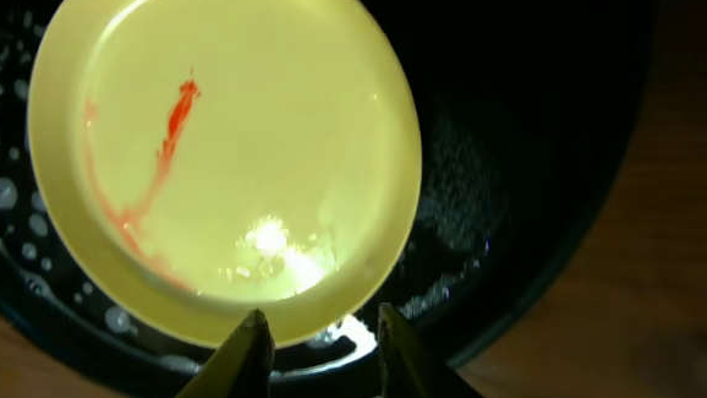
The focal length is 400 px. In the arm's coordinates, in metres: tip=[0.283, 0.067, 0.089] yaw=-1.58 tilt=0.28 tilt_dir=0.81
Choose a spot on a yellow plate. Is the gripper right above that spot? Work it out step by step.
Yellow plate: pixel (224, 126)
Spot straight below the gripper: (354, 223)
Gap right in the picture ≈ -0.061 m
Gap up in the picture ≈ 0.042 m
Picture right, in the arm's axes = (cos(yaw), sin(yaw)) = (cos(-1.58), sin(-1.58)) = (-0.009, -1.000)
Picture up, in the arm's axes = (-sin(yaw), cos(yaw)) = (1.000, -0.009)
Move = gap right · picture right + gap up · picture up = -0.061 · (-0.009, -1.000) + 0.042 · (1.000, -0.009) = (0.043, 0.061) m
Target = tip + move = (0.283, 0.067) + (0.043, 0.061) = (0.326, 0.128) m
Distance to move = √(0.043² + 0.061²) = 0.075 m
Lined up (within 0.02 m)? 0.075 ≥ 0.02, so no
